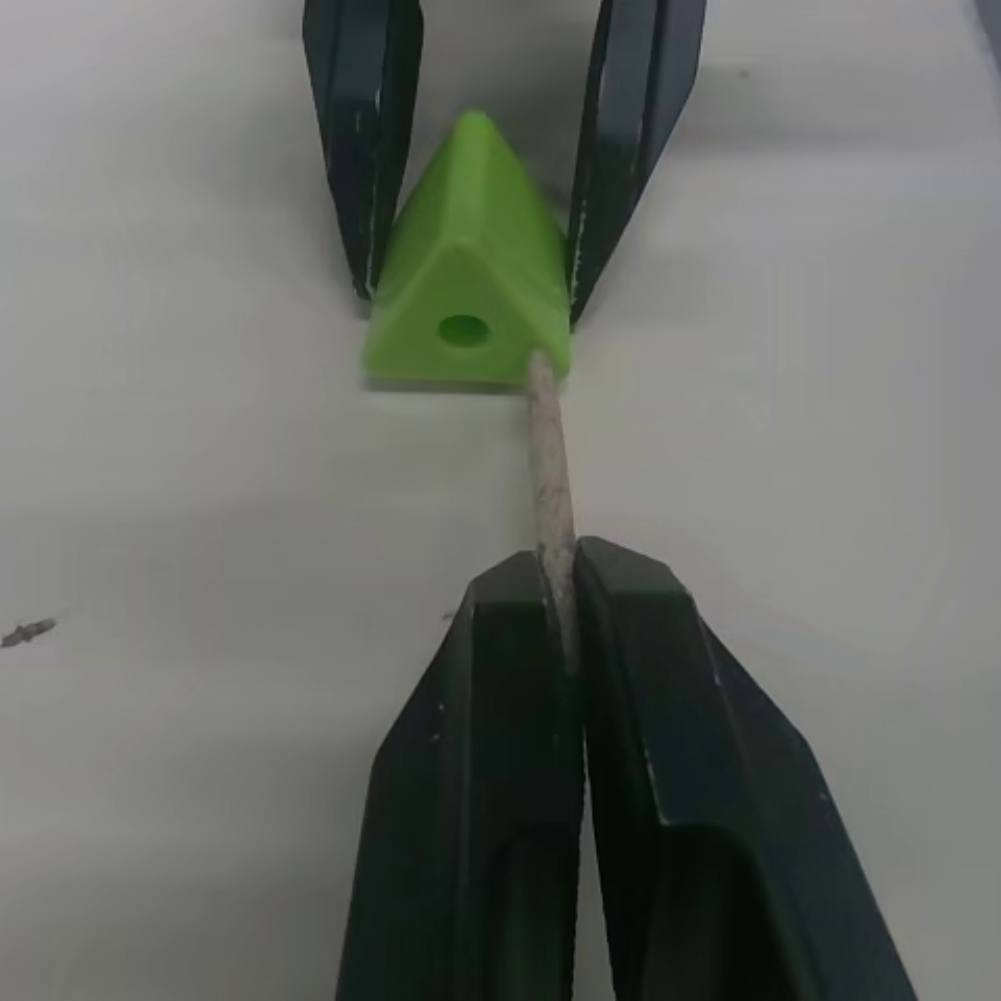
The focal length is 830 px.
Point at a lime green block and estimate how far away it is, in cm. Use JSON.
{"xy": [468, 265], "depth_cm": 11.0}
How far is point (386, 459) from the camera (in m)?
0.12
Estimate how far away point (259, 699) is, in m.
0.11
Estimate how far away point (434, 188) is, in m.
0.12
